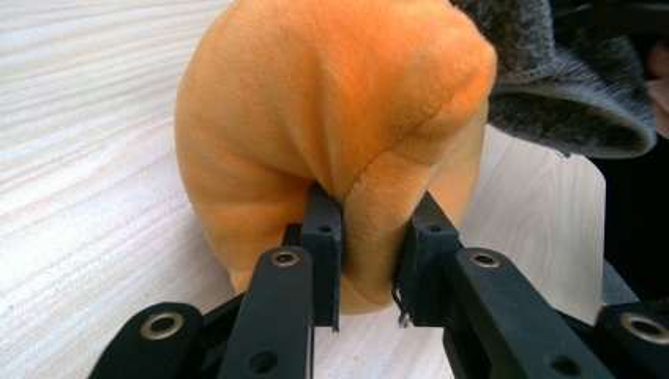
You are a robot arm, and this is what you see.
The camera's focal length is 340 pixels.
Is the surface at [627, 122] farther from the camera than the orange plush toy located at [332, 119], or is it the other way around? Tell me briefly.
The surface at [627, 122] is further.
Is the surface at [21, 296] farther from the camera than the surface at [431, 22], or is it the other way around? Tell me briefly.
The surface at [21, 296] is further.
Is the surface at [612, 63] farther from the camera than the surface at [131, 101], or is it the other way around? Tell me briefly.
The surface at [131, 101] is further.
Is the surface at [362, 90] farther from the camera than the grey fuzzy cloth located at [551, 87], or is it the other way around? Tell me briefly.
The grey fuzzy cloth located at [551, 87] is further.
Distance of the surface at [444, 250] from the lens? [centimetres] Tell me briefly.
It's about 7.6 cm away.
